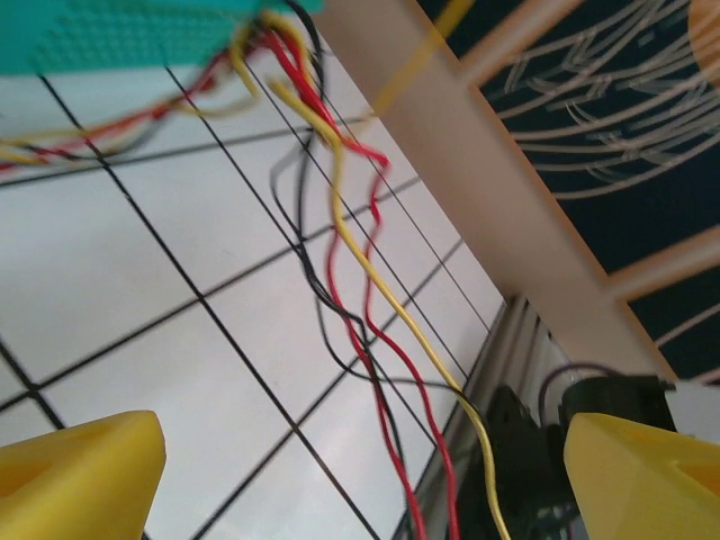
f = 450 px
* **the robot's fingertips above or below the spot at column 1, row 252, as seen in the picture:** below
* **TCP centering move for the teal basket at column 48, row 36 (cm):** left 16.4 and up 8.0
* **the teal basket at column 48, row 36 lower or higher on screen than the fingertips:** higher
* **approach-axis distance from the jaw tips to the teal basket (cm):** 19.1
